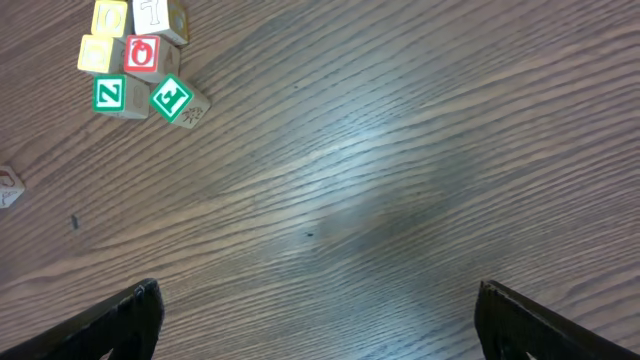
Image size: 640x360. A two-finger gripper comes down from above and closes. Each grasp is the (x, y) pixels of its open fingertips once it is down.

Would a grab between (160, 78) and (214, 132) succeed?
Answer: No

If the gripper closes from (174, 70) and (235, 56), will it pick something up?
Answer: No

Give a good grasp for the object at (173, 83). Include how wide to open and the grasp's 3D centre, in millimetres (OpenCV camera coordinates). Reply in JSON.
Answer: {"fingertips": [[151, 119], [224, 89]], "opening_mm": 72, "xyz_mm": [-112, -64, 279]}

